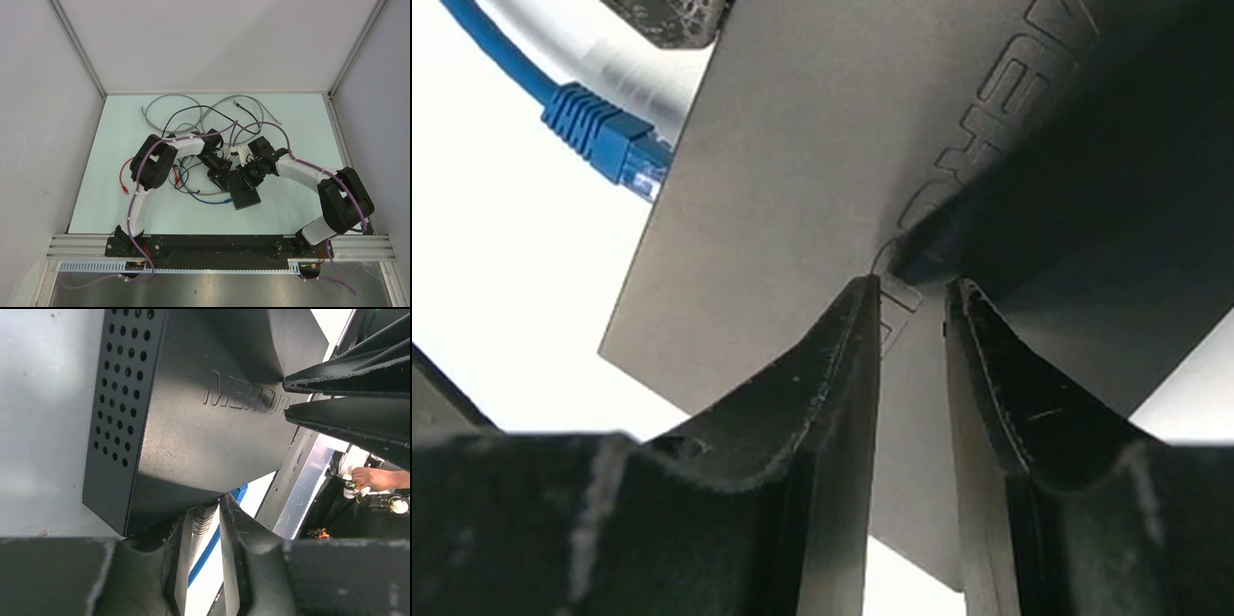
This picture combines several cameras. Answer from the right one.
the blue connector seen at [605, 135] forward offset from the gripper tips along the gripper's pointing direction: 1.8 in
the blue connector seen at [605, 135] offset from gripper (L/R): left: 2.6 in
